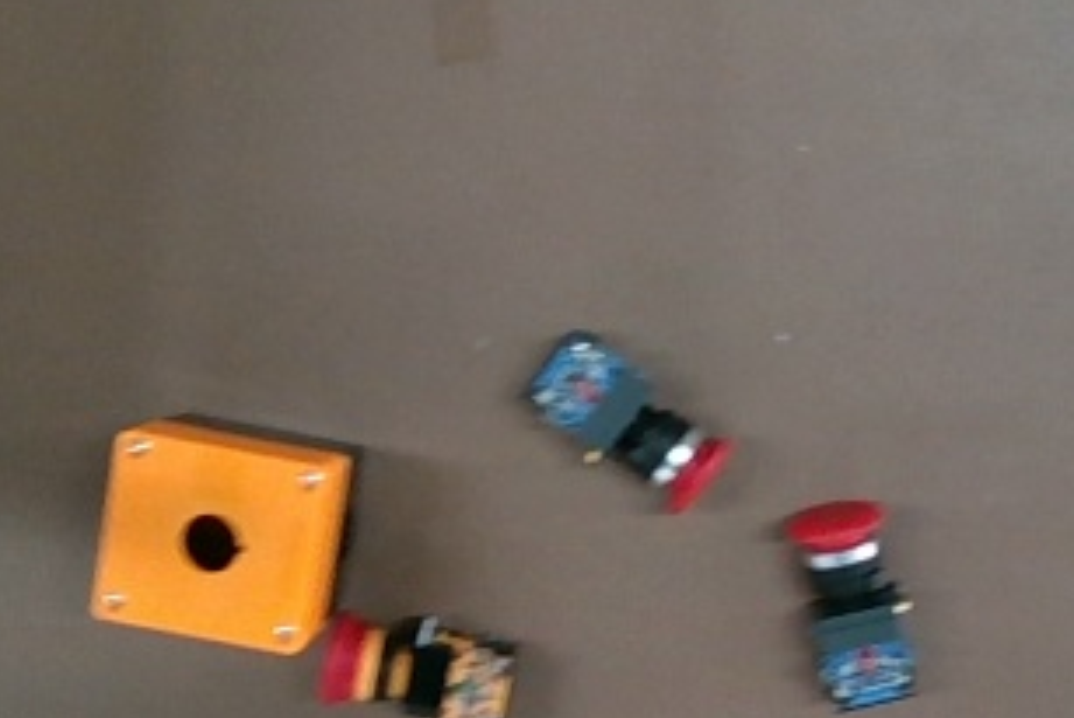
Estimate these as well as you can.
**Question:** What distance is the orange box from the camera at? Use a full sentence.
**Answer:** The distance from the camera to the orange box is 49.3 centimetres.

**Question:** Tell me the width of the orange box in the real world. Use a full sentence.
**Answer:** Width-wise, the orange box comes in at 8.5 centimetres.

